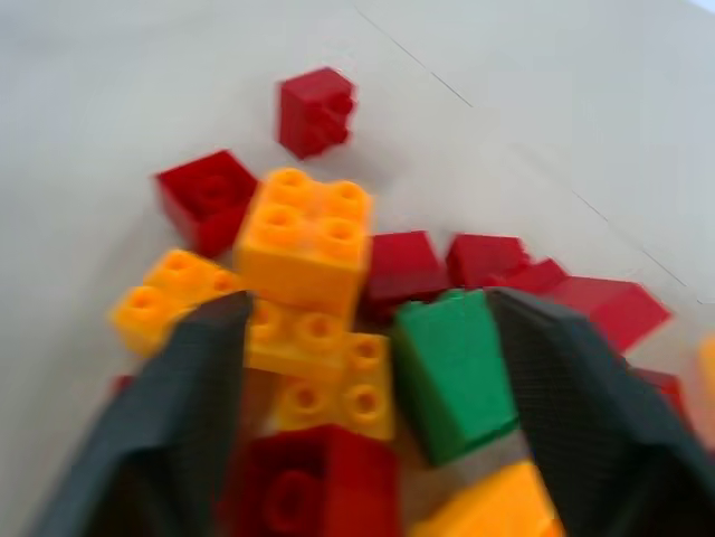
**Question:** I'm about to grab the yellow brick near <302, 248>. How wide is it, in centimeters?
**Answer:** Around 3.2 cm across.

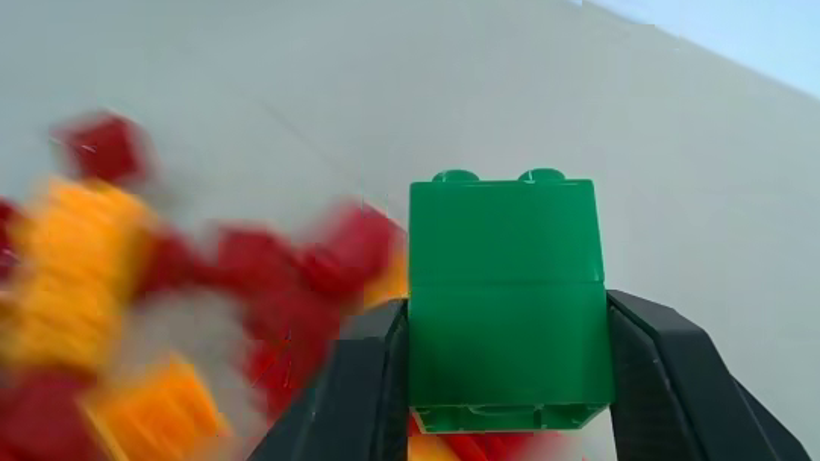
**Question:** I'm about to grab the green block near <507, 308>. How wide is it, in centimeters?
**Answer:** Around 3.0 cm across.

